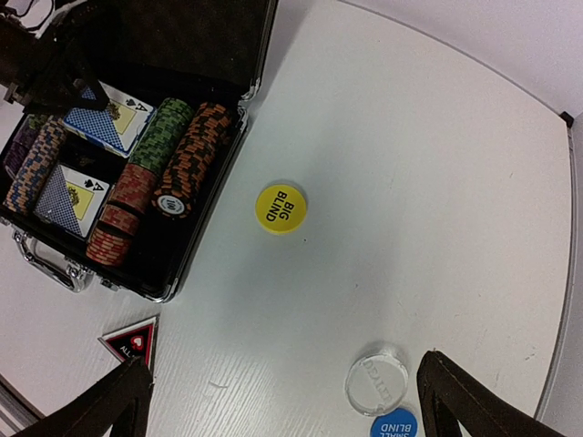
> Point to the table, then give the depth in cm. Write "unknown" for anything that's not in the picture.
(287, 382), 26 cm
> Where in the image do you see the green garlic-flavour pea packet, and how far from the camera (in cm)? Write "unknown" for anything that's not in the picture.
unknown
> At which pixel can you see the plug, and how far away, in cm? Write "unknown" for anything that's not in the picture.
unknown
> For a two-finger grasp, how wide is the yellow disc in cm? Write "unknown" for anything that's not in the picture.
5 cm
